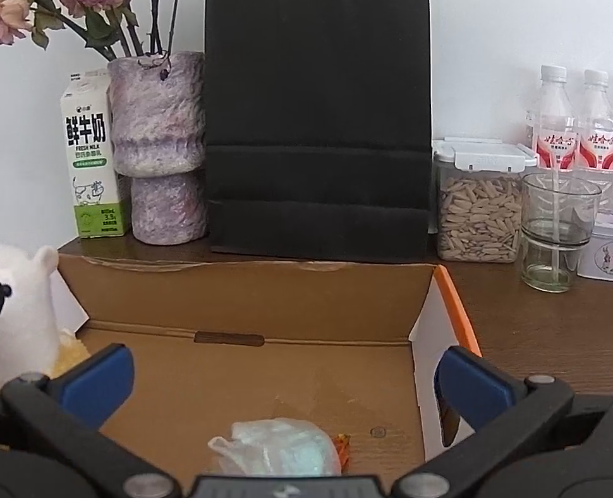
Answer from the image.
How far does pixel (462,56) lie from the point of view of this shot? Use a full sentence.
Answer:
The estimated depth of pixel (462,56) from the camera is 52.7 cm.
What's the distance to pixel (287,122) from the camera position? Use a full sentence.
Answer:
From where the picture was taken, pixel (287,122) is about 49.9 cm away.
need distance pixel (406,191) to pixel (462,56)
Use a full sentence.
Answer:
Going straight from pixel (406,191) to pixel (462,56) covers 20.1 cm.
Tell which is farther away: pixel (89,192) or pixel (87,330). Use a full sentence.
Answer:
Comparing pixel (87,330) and pixel (89,192), the more distant object is pixel (89,192).
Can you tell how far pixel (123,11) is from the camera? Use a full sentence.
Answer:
In camera coordinates, pixel (123,11) has a depth of 44.8 cm.
